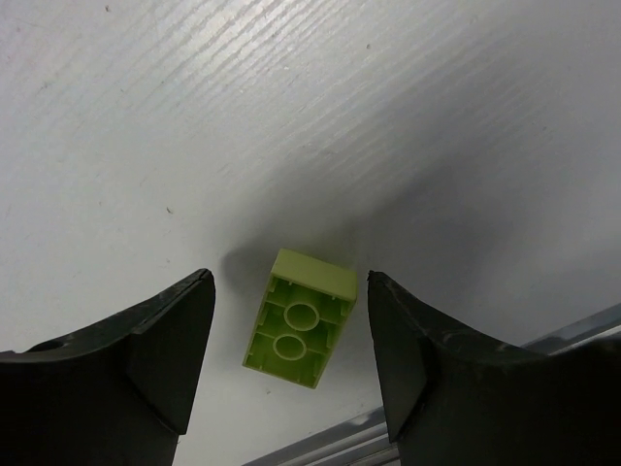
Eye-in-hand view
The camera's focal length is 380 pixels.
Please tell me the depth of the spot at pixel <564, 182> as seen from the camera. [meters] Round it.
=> roughly 0.13 meters
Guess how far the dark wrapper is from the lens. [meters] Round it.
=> dark wrapper not found
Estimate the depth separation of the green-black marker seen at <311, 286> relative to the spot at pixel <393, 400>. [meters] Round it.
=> no green-black marker in view
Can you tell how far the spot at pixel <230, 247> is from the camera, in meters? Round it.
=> roughly 0.16 meters
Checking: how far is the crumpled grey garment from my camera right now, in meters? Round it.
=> no crumpled grey garment visible
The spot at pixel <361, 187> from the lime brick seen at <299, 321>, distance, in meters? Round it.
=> roughly 0.06 meters
